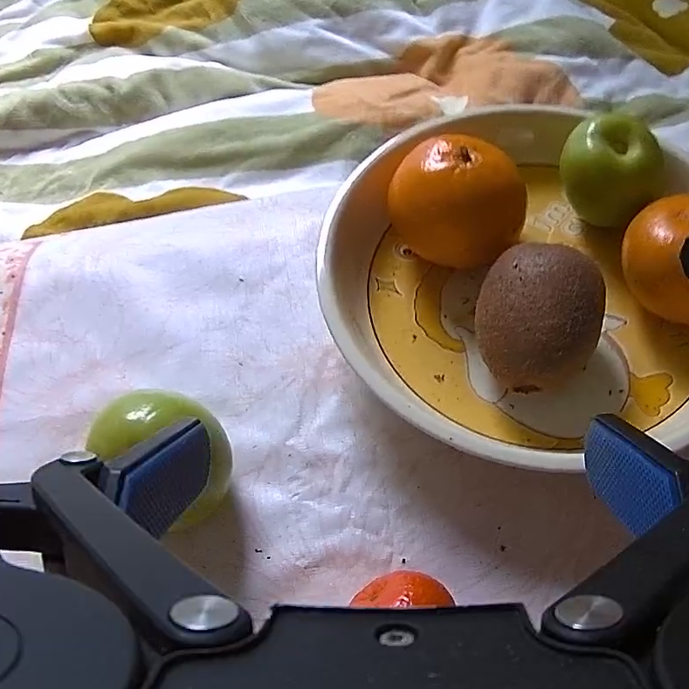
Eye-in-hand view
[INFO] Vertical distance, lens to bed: 23.4 centimetres
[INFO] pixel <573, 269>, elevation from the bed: 4.8 centimetres
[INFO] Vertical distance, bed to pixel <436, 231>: 3.6 centimetres
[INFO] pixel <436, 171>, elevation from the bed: 5.3 centimetres
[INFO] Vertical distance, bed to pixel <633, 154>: 5.2 centimetres
